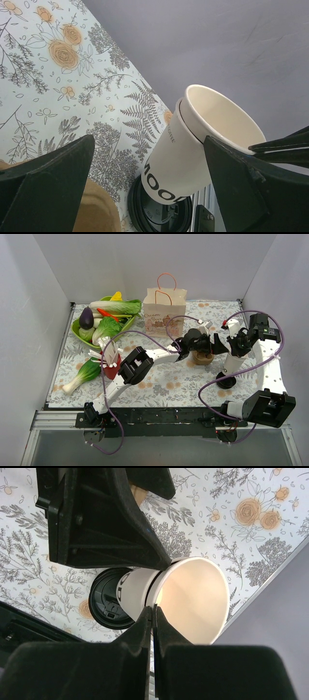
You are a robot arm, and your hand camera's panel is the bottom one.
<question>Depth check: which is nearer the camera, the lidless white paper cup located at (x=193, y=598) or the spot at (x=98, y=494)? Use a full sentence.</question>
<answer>The lidless white paper cup located at (x=193, y=598) and the spot at (x=98, y=494) differ in depth, and the closer of them is the spot at (x=98, y=494).</answer>
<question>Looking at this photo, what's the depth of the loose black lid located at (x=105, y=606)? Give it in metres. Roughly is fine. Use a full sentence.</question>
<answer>The camera is separated from the loose black lid located at (x=105, y=606) by 0.30 metres.</answer>
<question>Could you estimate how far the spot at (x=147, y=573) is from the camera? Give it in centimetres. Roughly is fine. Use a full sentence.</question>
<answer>Measured from the camera, the spot at (x=147, y=573) is 18 centimetres away.</answer>
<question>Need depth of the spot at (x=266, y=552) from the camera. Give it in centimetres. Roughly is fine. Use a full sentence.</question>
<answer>Measured from the camera, the spot at (x=266, y=552) is 32 centimetres away.</answer>
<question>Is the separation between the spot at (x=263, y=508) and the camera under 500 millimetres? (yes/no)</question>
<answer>Yes</answer>
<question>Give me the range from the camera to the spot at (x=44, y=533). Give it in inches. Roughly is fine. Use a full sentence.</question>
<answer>The spot at (x=44, y=533) lies at roughly 11 inches from the camera.</answer>
